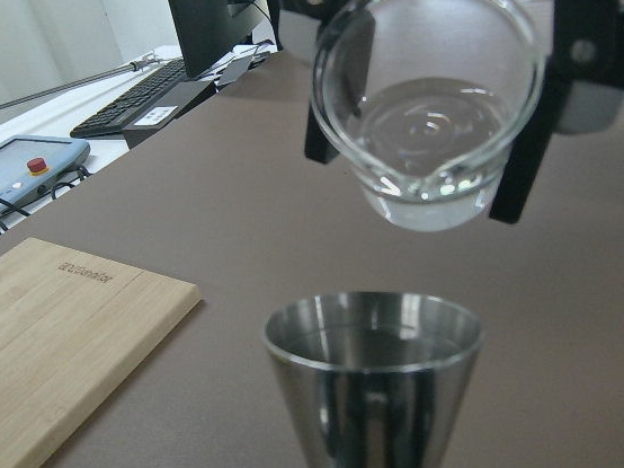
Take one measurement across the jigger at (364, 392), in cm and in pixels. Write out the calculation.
Actual size ~ 3.6 cm
Opposite edges: (283, 392), (463, 392)
Size in the image = 463 - 283 = 180 px
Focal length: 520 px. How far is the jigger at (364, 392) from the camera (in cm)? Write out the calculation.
Distance from the camera = focal length * actual size / size in the image = 520 * 3.6 / 180 = 10.4 cm
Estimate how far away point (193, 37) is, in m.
0.89
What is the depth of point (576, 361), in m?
0.35
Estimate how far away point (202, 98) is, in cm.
104.5
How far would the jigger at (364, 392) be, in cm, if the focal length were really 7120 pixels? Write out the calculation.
Distance from the camera = focal length * actual size / size in the image = 7120 * 3.6 / 180 = 142.4 cm
